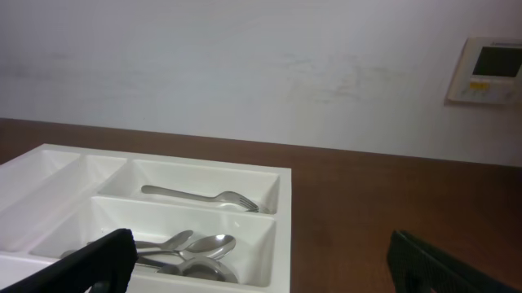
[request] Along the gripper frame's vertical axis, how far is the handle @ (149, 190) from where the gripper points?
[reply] The up/down offset of the handle @ (149, 190) from the tool axis, in the end effector's frame, is 17.1cm down.
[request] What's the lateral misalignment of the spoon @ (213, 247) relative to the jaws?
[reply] 5.5cm to the left or so.
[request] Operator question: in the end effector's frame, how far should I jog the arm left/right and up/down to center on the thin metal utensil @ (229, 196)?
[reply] The gripper should go 4.7cm to the left and 17.3cm down.
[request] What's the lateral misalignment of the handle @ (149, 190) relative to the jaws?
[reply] 17.7cm to the left or so.
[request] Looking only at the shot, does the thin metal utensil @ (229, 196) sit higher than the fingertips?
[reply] Yes.
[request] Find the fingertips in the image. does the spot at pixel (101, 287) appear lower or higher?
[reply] The spot at pixel (101, 287) is lower in the image.
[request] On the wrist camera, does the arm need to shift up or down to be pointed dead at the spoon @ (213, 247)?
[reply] Direction: down.
